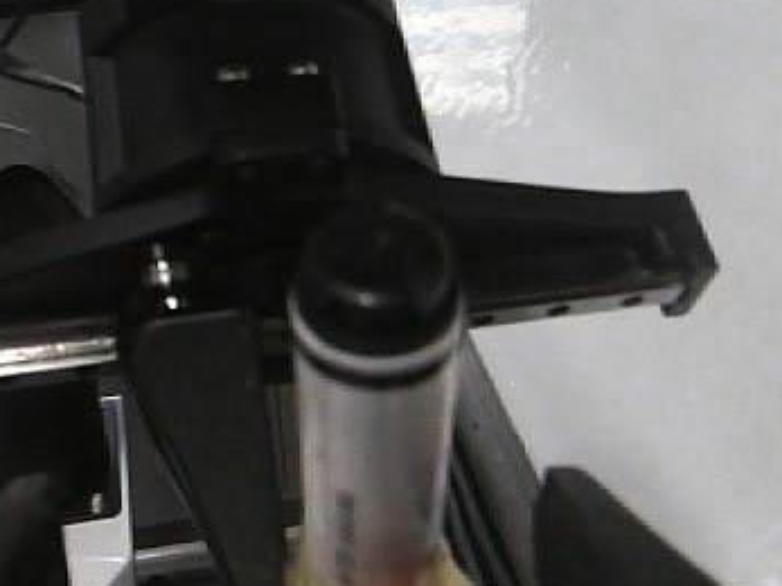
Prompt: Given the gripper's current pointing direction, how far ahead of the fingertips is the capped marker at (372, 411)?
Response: 0.3 in along the approach axis.

